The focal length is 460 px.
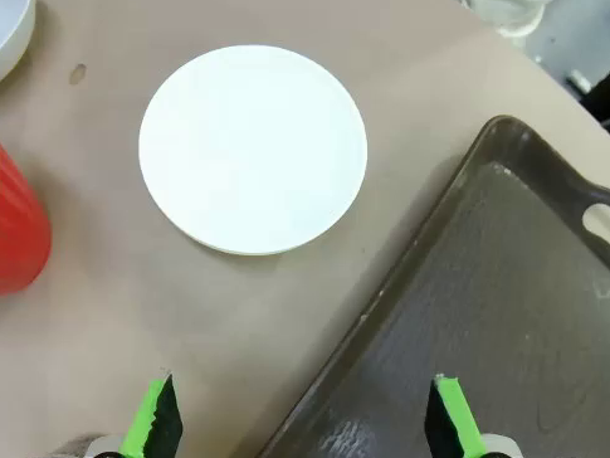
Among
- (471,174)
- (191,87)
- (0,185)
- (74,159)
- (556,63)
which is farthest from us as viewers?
(556,63)

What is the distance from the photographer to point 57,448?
0.212 metres

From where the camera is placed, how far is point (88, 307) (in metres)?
0.234

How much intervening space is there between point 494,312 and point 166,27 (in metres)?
0.285

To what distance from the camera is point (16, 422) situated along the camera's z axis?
211mm

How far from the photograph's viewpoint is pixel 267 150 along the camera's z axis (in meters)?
0.225

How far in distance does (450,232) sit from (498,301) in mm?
54

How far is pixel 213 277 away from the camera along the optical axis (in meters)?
0.249

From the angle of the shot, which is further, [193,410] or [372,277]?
[372,277]

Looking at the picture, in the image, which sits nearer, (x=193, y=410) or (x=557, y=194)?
(x=193, y=410)

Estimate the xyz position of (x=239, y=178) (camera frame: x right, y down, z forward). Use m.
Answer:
(-0.032, -0.025, 0.219)

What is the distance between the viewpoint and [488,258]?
0.897ft

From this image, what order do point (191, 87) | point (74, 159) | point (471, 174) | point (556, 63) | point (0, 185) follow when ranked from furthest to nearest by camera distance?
point (556, 63), point (471, 174), point (74, 159), point (191, 87), point (0, 185)

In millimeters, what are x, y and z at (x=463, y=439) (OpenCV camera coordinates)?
(39, 50, 97)

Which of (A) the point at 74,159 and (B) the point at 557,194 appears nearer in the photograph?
(A) the point at 74,159

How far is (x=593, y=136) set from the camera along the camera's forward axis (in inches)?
12.46

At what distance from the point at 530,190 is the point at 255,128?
0.193 meters

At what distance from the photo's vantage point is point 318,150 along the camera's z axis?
0.228m

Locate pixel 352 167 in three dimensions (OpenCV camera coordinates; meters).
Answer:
(0.024, -0.031, 0.227)

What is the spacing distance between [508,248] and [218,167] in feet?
0.619

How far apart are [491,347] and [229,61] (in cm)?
22.5

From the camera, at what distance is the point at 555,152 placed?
275 mm

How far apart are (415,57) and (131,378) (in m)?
0.278
